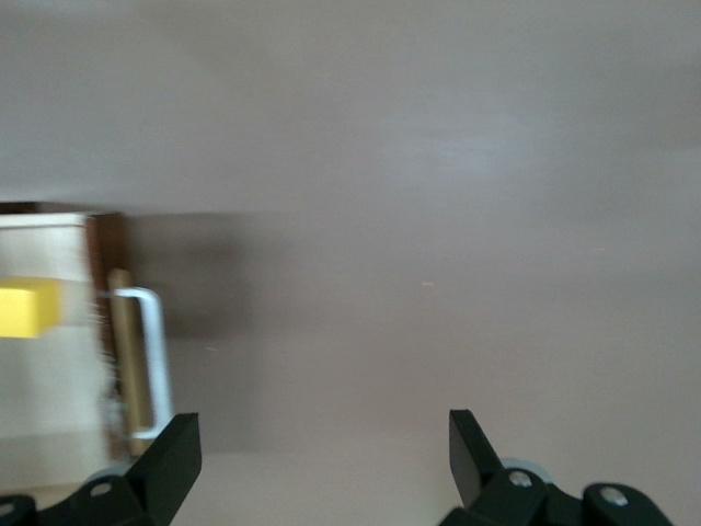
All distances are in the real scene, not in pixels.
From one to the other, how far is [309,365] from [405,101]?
0.381 meters

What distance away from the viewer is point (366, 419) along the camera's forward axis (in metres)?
0.620

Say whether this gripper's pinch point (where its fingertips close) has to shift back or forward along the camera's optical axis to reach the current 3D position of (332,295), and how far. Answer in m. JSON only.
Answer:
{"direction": "forward", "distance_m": 0.422}

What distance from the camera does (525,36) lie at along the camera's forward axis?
0.538 metres

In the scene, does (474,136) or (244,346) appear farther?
(244,346)

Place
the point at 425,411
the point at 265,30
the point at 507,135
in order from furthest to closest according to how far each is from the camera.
the point at 425,411 > the point at 507,135 > the point at 265,30

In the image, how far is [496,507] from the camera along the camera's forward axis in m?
0.093

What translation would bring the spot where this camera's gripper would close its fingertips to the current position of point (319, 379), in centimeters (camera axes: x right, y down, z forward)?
(-3.8, 10.5, 44.2)

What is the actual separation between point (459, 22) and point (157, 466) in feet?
1.909

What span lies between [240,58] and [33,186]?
0.315 meters

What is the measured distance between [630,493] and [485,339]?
52.9cm

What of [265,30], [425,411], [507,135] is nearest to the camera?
[265,30]

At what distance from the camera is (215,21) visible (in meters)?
0.519

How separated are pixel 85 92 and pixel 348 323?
44.9 centimetres

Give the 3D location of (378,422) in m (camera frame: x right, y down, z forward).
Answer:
(0.037, 0.232, 0.622)

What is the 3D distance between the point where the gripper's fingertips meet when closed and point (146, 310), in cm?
34.1

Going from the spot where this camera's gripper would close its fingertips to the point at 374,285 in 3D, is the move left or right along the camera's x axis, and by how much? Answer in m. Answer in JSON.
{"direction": "right", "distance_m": 0.040}

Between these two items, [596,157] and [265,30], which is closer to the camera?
[265,30]

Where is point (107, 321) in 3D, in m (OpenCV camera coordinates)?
(-0.244, 0.057, 0.418)

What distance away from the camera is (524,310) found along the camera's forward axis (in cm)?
60.1

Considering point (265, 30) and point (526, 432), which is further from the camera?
point (526, 432)

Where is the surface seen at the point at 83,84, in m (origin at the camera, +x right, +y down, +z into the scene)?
(-0.337, -0.225, 0.525)

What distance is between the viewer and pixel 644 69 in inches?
21.69

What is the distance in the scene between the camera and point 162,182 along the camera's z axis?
550 mm

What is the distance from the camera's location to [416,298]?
0.591 meters

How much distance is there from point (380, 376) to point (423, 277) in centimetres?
15.5

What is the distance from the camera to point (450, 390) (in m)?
0.618
